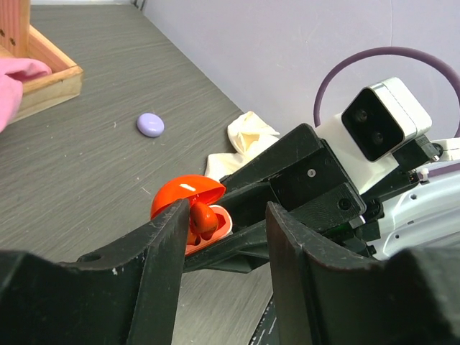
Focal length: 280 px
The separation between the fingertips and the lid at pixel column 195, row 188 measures 2 centimeters.
